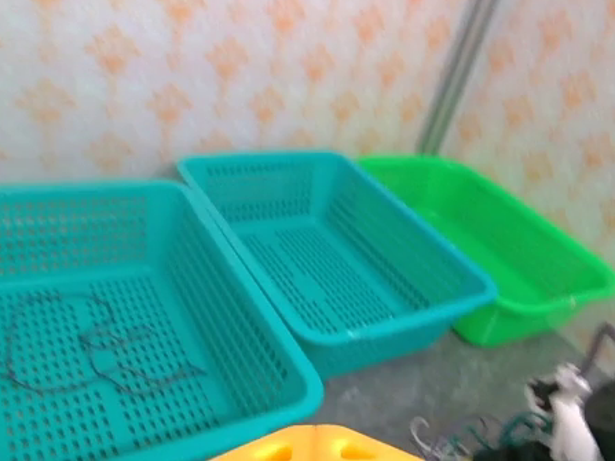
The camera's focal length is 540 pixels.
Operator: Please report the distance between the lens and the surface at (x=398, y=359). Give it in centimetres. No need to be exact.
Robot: Approximately 62 cm.
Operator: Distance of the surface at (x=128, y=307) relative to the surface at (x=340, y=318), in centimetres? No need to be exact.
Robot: Just about 24 cm.
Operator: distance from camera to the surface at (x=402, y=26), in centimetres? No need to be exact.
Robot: 82 cm from the camera.
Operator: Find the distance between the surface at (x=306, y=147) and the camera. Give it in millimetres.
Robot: 844 mm, roughly.
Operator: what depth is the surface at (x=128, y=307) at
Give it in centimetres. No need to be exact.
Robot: I'd say 58 cm.
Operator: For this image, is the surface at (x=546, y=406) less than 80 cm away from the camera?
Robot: Yep
